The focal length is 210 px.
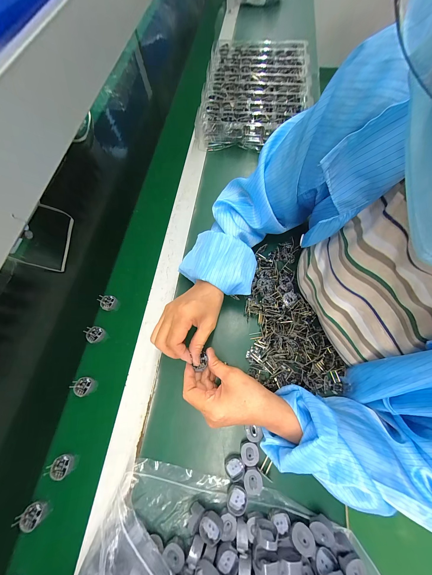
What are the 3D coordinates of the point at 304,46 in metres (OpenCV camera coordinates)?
(0.250, -0.686, 0.591)

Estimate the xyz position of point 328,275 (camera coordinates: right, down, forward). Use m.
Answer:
(0.152, -0.017, 0.281)

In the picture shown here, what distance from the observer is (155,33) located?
0.975 m

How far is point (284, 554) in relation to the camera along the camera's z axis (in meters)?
0.252

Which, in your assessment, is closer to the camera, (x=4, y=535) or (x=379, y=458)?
(x=379, y=458)

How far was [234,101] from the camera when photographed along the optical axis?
52.6 centimetres

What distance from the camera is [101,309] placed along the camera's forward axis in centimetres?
40.2

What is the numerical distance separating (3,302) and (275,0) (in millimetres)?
1378

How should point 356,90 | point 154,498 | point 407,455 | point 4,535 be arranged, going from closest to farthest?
1. point 356,90
2. point 407,455
3. point 154,498
4. point 4,535

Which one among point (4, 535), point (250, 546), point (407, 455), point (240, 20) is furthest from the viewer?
point (240, 20)

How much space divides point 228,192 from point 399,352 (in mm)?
354

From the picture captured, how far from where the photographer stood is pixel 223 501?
0.284 meters

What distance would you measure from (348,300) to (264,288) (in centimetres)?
12.9

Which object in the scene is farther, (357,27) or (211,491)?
(357,27)

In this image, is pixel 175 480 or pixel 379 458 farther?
pixel 175 480

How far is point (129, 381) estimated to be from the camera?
34.8 cm

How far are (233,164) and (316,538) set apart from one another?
693mm

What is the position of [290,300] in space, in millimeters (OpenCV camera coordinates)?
(130, 22, 363)

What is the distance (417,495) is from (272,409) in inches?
6.84

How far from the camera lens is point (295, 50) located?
59.9 cm

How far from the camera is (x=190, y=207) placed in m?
0.478

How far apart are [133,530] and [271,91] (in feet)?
2.972

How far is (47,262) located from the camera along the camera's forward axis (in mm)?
562
